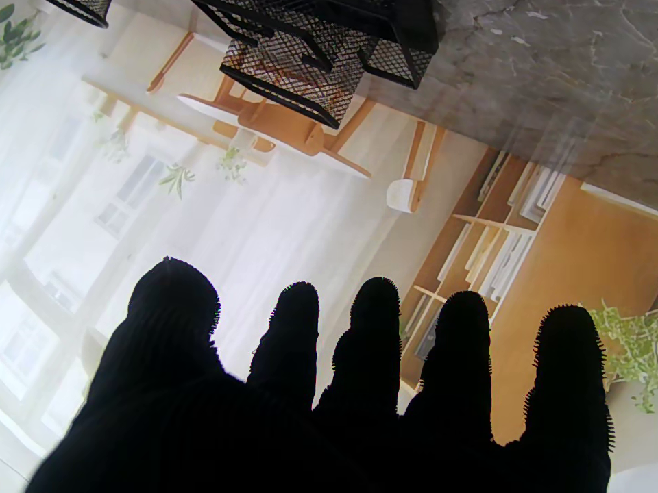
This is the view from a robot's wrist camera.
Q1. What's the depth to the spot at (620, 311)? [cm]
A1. 42.8 centimetres

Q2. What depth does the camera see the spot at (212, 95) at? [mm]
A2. 692 millimetres

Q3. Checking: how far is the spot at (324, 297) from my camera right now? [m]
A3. 0.524 metres

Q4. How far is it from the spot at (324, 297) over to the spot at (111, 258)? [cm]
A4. 38.4 centimetres

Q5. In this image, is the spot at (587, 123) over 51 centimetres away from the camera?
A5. no

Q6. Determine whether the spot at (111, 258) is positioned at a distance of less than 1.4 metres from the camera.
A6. yes

